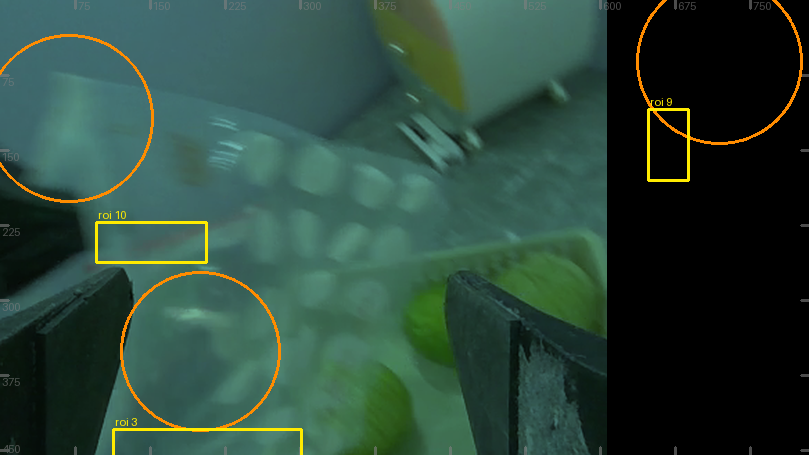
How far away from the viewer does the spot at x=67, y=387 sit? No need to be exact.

about 11 centimetres

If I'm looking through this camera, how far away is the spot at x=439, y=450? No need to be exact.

about 48 centimetres

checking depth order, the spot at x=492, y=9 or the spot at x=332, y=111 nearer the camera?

the spot at x=492, y=9

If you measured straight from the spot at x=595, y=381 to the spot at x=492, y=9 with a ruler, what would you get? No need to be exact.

about 54 centimetres

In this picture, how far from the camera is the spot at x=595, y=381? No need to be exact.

about 7 centimetres

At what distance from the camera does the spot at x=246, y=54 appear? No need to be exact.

about 71 centimetres

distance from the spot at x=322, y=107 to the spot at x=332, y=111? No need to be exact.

about 2 centimetres

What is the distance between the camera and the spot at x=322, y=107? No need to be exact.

about 82 centimetres

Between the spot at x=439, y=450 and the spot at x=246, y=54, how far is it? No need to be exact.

about 52 centimetres

